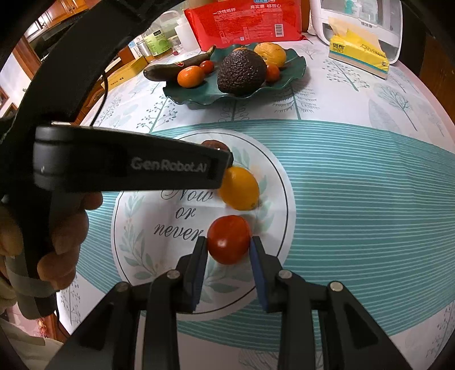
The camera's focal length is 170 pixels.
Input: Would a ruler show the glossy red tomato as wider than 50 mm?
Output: no
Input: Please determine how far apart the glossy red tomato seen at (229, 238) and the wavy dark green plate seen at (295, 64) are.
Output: 274 mm
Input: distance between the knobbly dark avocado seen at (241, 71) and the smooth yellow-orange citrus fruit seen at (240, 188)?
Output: 151 mm
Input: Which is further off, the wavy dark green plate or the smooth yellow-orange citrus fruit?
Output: the wavy dark green plate
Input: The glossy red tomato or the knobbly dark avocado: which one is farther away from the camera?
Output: the knobbly dark avocado
